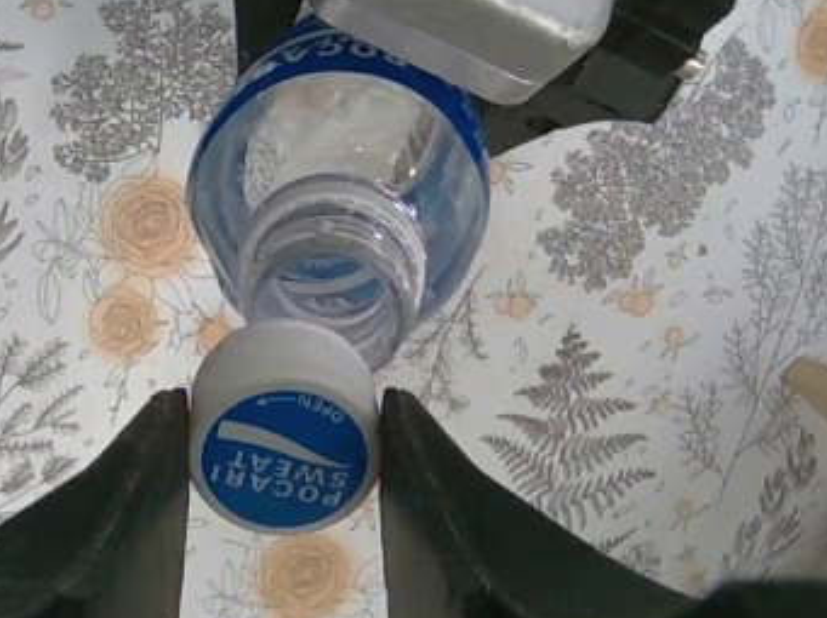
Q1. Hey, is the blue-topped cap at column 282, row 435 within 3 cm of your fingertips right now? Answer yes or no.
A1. Yes

